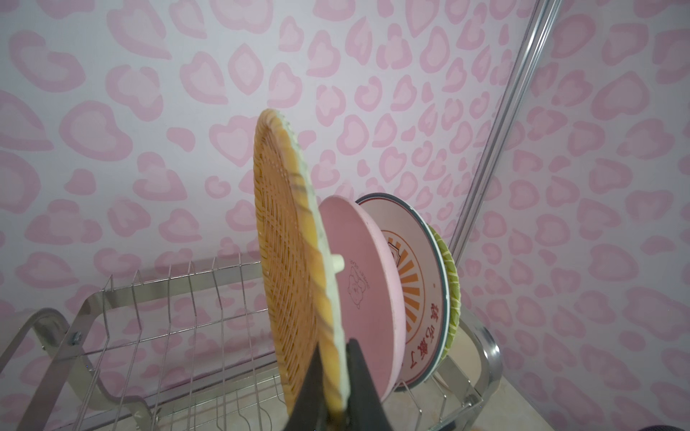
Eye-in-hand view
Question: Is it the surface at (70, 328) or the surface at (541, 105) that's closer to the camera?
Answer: the surface at (70, 328)

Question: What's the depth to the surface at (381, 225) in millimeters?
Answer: 283 millimeters

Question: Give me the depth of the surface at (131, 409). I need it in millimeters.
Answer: 387 millimeters

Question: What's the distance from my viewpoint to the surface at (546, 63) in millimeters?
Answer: 529 millimeters

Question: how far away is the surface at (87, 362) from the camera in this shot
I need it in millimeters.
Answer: 262 millimeters

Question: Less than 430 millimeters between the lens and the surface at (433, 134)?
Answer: no

